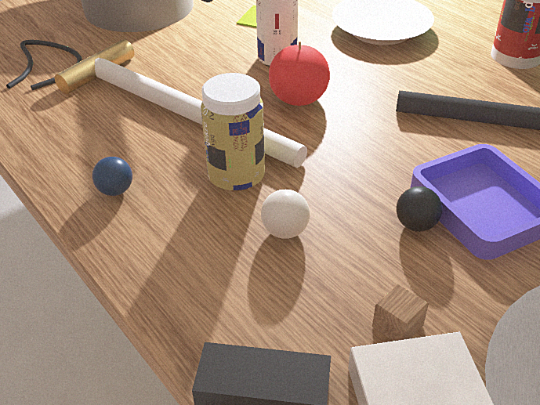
Question: Say which is more distant from the camera: the tray near (490, 200) or the hammer near (159, 95).
Answer: Measured from the camera, the farther of the tray near (490, 200) and the hammer near (159, 95) is the hammer.

Question: From this vantage point, how far off is the spot at pixel (395, 1)?
Answer: The camera depth at the spot at pixel (395, 1) is 94.9 cm.

Question: By what amount is the spot at pixel (454, 175) deeper than the ball near (285, 214)?
Answer: The depth offset of the spot at pixel (454, 175) relative to the ball near (285, 214) is 9.2 cm.

